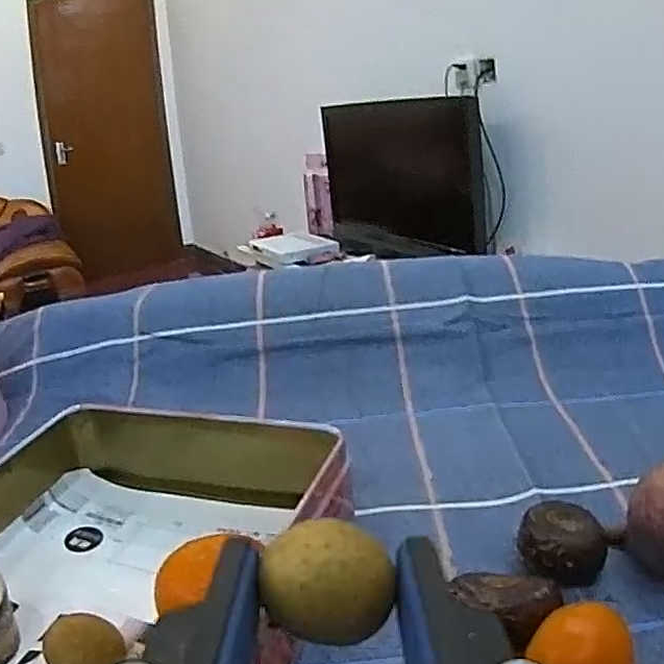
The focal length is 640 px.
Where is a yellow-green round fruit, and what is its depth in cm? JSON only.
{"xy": [324, 574], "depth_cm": 10.9}
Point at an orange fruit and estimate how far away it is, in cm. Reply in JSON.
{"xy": [585, 640], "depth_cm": 16.9}
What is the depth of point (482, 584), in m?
0.205
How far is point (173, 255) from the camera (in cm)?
438.2
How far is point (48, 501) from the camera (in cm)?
29.4
